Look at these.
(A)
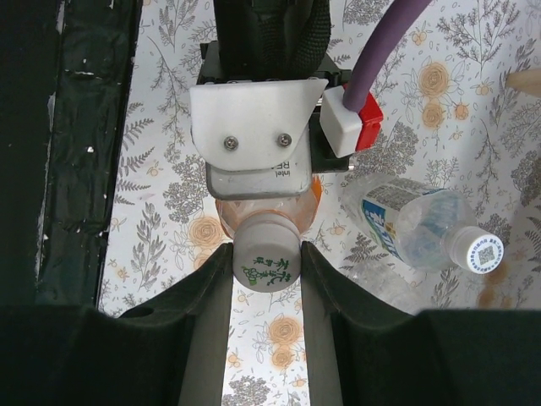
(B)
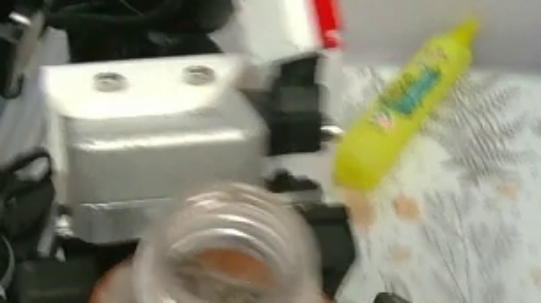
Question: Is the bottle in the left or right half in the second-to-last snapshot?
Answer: Right

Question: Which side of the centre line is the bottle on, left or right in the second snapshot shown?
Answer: Right

